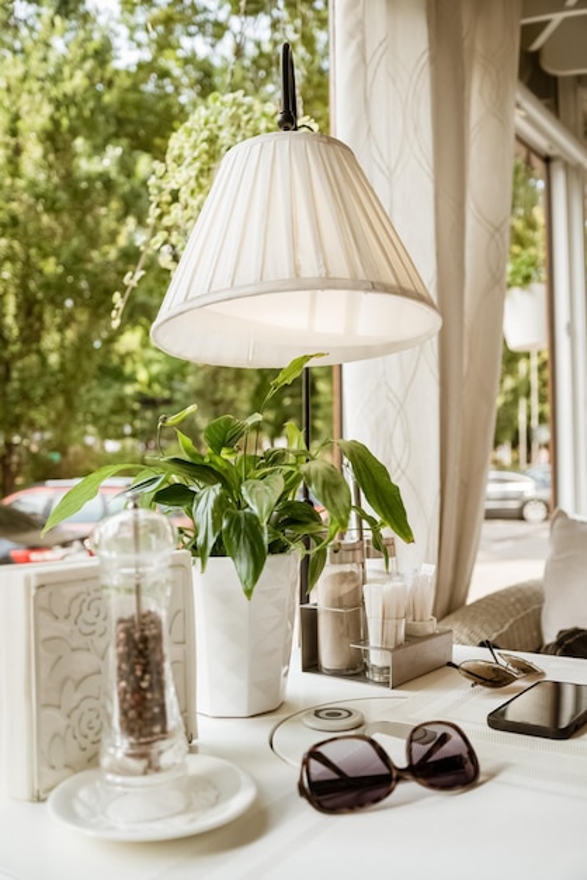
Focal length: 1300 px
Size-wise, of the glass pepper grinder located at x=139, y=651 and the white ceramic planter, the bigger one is the glass pepper grinder.
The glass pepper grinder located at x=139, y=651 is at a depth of 86.9 centimeters.
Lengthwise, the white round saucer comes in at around 13.5 centimeters.
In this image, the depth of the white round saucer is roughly 84.0 centimeters.
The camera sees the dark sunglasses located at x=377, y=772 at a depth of 88.9 centimeters.
